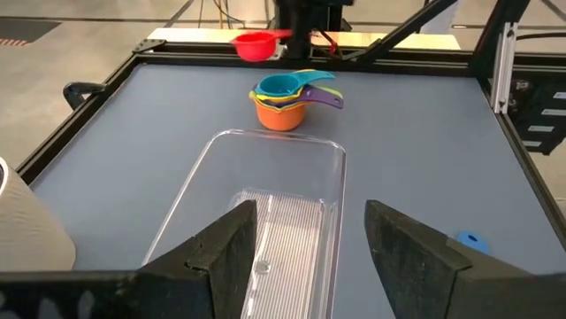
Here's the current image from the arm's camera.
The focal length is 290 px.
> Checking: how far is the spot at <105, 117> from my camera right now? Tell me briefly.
Around 52.3 cm.
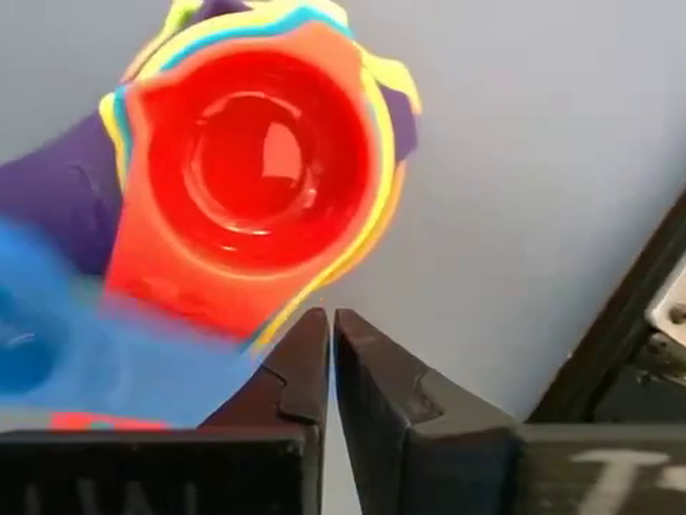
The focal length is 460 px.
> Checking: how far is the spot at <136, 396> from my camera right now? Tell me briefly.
Around 13.5 cm.
